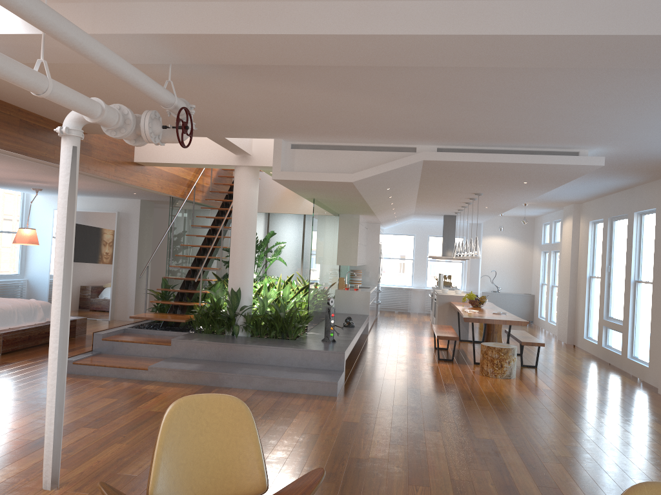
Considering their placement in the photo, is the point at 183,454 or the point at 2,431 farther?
the point at 2,431

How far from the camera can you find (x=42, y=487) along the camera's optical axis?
3.41m

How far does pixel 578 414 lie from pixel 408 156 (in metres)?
3.15

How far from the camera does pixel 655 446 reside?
4.85 meters

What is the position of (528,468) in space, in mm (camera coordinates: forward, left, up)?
(4171, -1441, -1615)

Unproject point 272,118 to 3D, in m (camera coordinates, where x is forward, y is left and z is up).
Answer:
(5.28, 0.54, 1.19)

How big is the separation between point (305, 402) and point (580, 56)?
3996 millimetres

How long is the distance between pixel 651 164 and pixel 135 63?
571 centimetres

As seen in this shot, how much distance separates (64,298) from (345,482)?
2130mm

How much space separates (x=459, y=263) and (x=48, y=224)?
33.4ft

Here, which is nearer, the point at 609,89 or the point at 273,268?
the point at 609,89

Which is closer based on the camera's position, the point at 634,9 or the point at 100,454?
the point at 634,9

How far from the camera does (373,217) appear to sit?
37.6 feet

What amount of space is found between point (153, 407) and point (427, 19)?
4091mm

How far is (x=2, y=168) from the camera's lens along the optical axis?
23.7 feet

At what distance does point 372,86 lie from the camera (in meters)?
4.11

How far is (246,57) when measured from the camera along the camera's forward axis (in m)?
3.38

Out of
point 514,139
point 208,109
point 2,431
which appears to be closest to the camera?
point 2,431

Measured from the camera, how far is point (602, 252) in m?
9.62

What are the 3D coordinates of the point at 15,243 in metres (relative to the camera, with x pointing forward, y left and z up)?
(8.34, 4.58, 0.06)

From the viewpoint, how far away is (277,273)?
11790mm

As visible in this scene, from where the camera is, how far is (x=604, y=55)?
10.00ft

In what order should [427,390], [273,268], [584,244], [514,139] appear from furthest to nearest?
[273,268], [584,244], [427,390], [514,139]
